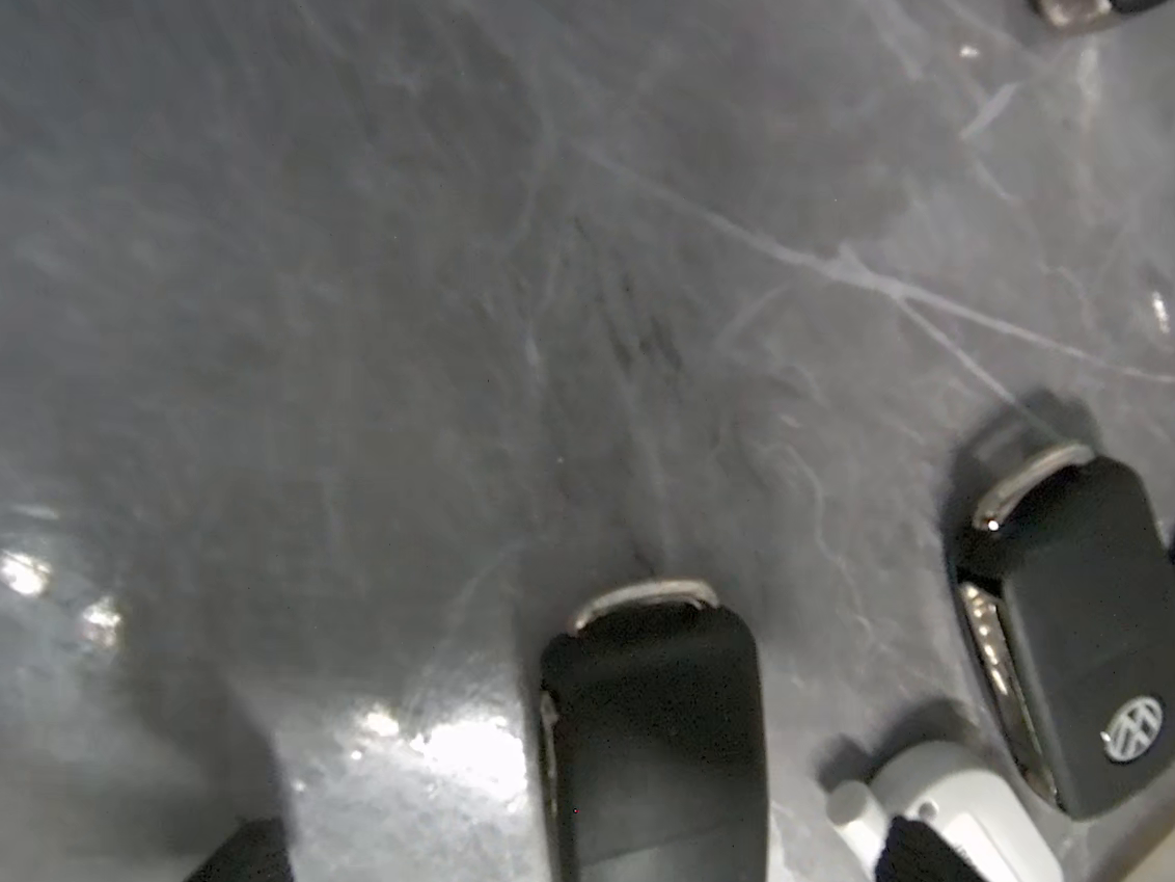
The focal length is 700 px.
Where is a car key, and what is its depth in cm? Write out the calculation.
Position in the image: (647, 783)
Opposite edges: (544, 817), (768, 794)
Apparent span = √((768 − 544)² + (817 − 794)²) = 225 px
Physical span ≈ 3.4 cm
Depth = focal length × physical span / apparent span = 700 × 3.4 / 225 = 10.6 cm
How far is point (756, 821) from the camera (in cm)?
10.6
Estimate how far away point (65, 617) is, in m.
0.086
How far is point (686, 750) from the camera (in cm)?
10.0
